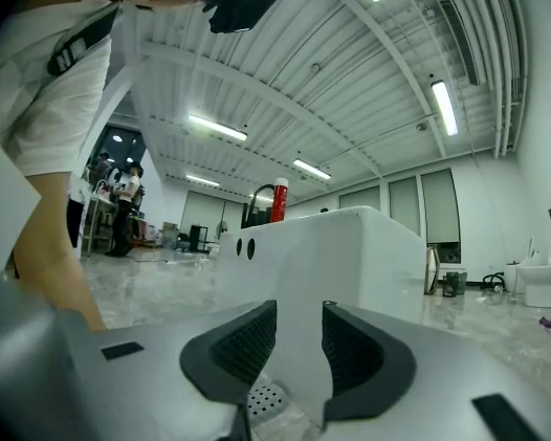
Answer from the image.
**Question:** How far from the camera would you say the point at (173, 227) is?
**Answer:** 5.12 metres

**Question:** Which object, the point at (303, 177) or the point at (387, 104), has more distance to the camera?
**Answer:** the point at (303, 177)

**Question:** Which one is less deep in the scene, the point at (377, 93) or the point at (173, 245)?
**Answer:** the point at (377, 93)

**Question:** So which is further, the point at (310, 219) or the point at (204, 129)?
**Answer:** the point at (204, 129)

